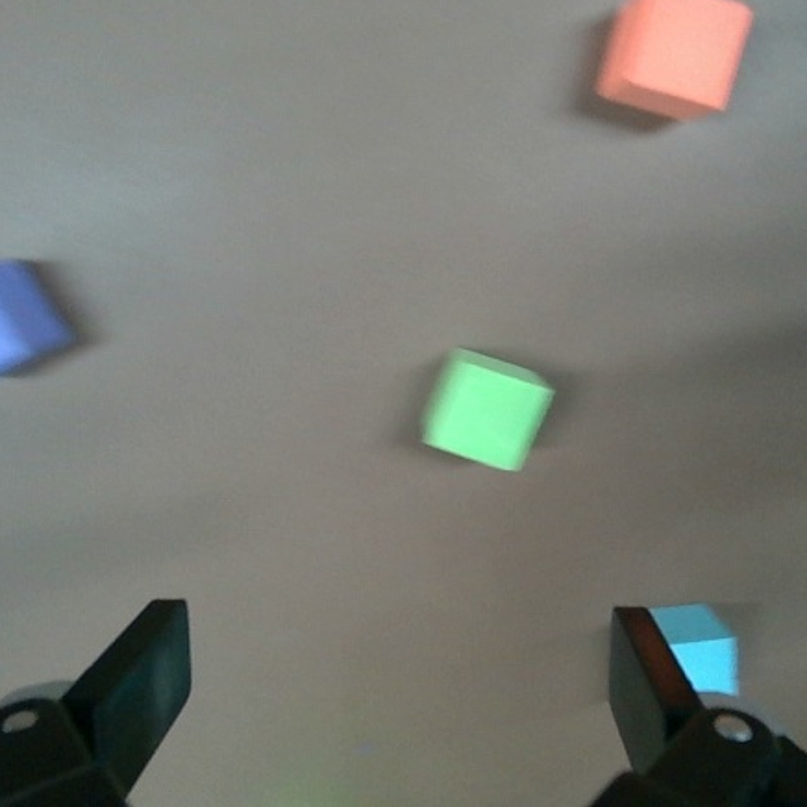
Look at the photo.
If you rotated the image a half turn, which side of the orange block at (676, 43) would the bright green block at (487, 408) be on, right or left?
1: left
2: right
2: right
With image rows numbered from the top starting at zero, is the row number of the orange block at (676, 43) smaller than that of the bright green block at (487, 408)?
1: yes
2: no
1: yes
